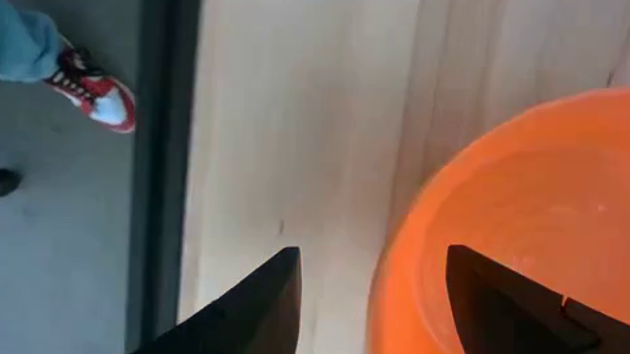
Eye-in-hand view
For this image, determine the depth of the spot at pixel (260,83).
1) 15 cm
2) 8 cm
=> 1
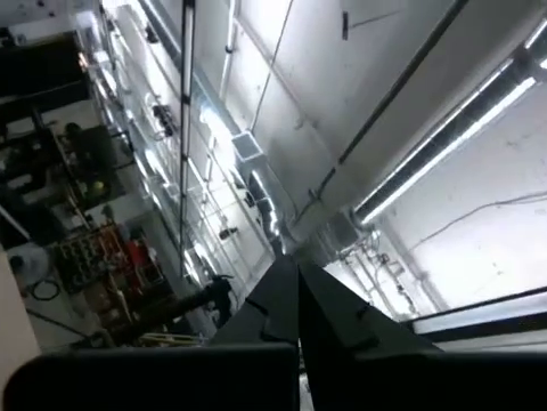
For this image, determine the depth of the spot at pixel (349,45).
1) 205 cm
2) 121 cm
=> 1
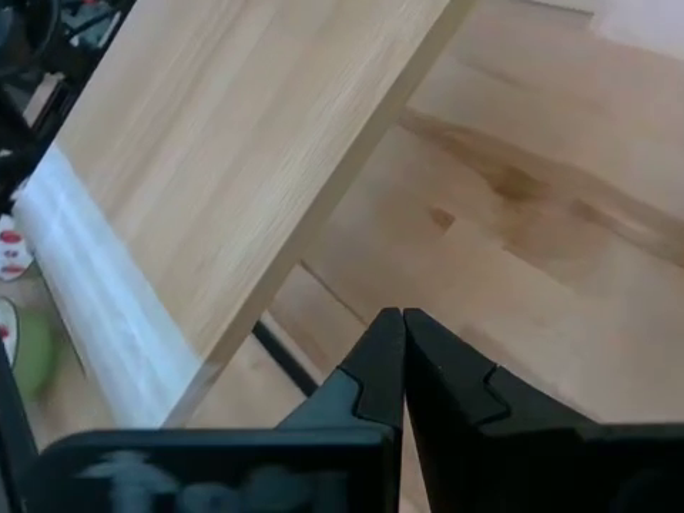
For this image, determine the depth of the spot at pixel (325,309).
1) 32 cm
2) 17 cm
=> 1
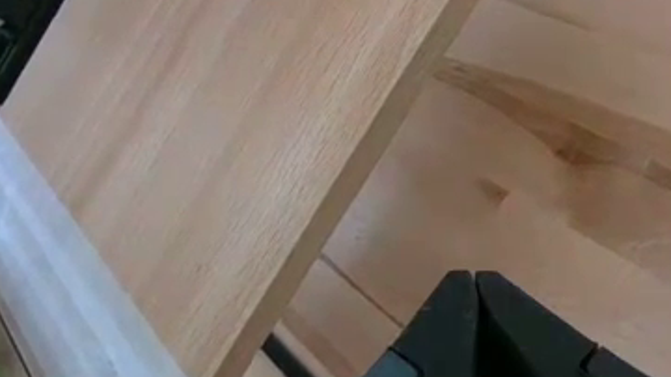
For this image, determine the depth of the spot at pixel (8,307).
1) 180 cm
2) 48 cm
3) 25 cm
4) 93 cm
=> 3
